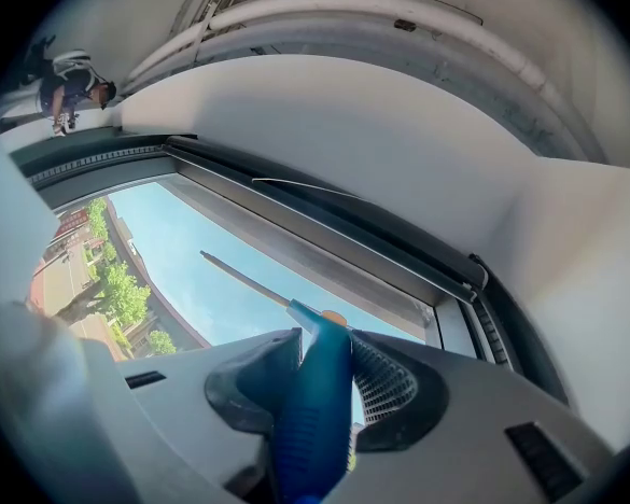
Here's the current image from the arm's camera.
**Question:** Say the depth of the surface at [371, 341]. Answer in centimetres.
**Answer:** 7.5 centimetres

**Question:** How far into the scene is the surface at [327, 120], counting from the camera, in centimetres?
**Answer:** 24.1 centimetres

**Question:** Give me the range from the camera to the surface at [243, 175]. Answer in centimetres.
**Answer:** 22.4 centimetres

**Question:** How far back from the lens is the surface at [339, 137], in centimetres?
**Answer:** 24.8 centimetres

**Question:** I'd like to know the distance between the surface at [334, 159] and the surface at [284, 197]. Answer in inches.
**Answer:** 5.3 inches

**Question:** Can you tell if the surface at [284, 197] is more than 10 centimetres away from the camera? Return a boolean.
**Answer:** True

